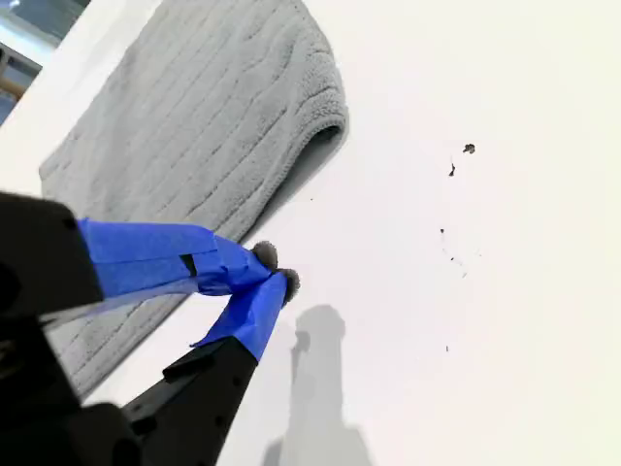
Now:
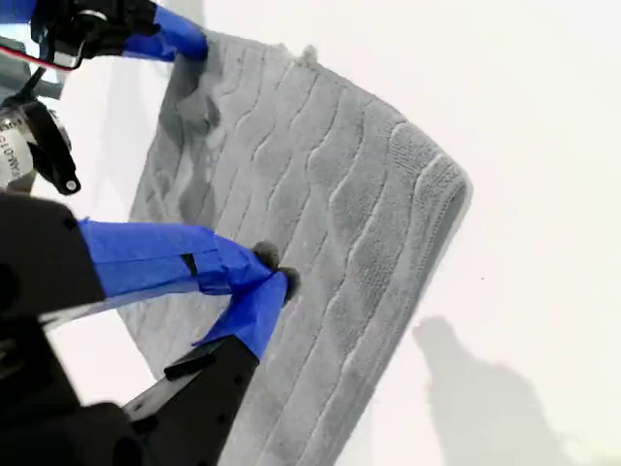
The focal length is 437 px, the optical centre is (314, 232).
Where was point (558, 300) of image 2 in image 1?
[357, 224]
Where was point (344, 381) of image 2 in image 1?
hidden
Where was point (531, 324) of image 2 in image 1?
[328, 244]
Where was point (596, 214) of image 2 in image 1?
[418, 146]
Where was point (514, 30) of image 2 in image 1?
out of view
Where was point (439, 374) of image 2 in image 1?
hidden
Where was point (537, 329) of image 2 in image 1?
[330, 249]
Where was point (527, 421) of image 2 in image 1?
[287, 337]
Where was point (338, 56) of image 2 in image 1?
out of view
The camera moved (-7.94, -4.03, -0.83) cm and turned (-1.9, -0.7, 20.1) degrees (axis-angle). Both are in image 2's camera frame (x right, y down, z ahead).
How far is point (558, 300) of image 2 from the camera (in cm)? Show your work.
Same point in image 1: (357, 224)
Lens distortion: small
Without the rotation = (357, 224) rotated by (1.9, 0.7, -20.1) degrees = (354, 194)
Shift in x = 354 - 558 = -204 px
Pixels from centre = 354 - 314 = 40 px
Depth = (focal length * move right - pixels from centre * move ahead) / shift = (437 * (-7.94) - 40 * (-0.83)) / (-204) = (-3469.78 - (-33.2)) / (-204) = -3436.58 / (-204) = 16.8 cm
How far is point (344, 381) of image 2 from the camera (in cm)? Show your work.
Same point in image 1: hidden, so can't triangulate
Depth: about 23.3 cm
